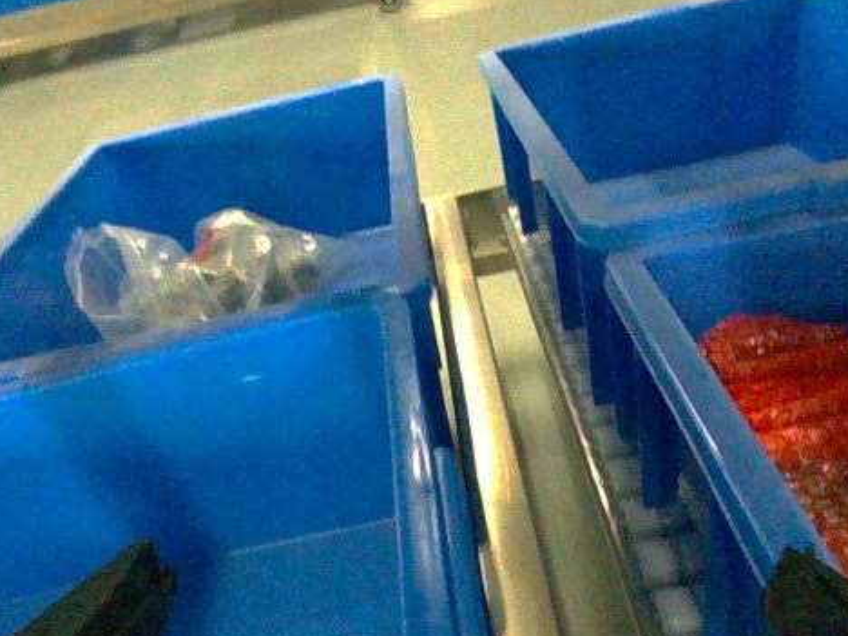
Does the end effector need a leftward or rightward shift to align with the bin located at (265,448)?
Left

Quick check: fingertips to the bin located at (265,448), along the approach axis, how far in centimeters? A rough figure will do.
27 cm

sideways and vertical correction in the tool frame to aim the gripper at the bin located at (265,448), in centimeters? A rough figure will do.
9 cm left; 17 cm down

